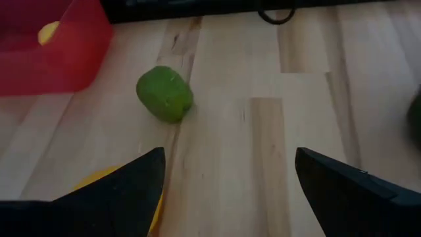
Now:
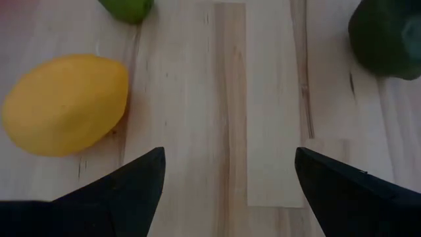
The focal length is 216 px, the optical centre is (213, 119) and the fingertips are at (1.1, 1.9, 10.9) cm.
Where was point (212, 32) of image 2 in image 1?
[249, 129]
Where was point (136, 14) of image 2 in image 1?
[176, 115]
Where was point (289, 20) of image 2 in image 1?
[332, 112]
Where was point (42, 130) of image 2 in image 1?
out of view
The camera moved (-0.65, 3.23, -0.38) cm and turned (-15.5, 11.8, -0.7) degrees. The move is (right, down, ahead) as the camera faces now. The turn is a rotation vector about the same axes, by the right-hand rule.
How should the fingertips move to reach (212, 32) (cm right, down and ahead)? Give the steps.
In image 1: (249, 129)
Lens distortion: small
With the camera's turn undone = (249, 129) rotated by (15.5, -11.8, 0.7) degrees = (204, 70)
Disparity in y = 70 − 32 = 38 px
Pixels from centre = 70 − 119 = -49 px
Depth = (focal length × move down − pixels from centre × move ahead) ÷ disparity = (216 × 3.23 − (-49) × (-0.38)) ÷ 38 = (697.68 − 18.62) ÷ 38 = 679.06 ÷ 38 = 17.9 cm
Right of the camera = (x − centre x) × depth ÷ focal length = (212 − 213) × 17.9 ÷ 216 = -0.1 cm
Down from the camera = (y − centre y) × depth ÷ focal length = (32 − 119) × 17.9 ÷ 216 = -7.2 cm
Offset = (right, down, depth) − fingertips = (-0.1, -7.2, 17.9) − (1.1, 1.9, 10.9) = (-1.2, -9.1, 7.0) cm
If I closed now, would that point be between the fingertips? no
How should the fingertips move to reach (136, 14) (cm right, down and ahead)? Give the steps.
In image 1: (176, 115)
Lens distortion: small
With the camera's turn undone = (176, 115) rotated by (15.5, -11.8, 0.7) degrees = (125, 52)
Disparity in y = 52 − 14 = 38 px
Pixels from centre = 52 − 119 = -67 px
Depth = (focal length × move down − pixels from centre × move ahead) ÷ disparity = (216 × 3.23 − (-67) × (-0.38)) ÷ 38 = (697.68 − 25.46) ÷ 38 = 672.22 ÷ 38 = 17.7 cm
Right of the camera = (x − centre x) × depth ÷ focal length = (136 − 213) × 17.7 ÷ 216 = -6.3 cm
Down from the camera = (y − centre y) × depth ÷ focal length = (14 − 119) × 17.7 ÷ 216 = -8.6 cm
Offset = (right, down, depth) − fingertips = (-6.3, -8.6, 17.7) − (1.1, 1.9, 10.9) = (-7.4, -10.5, 6.8) cm
If I closed now, would that point be between the fingertips? no
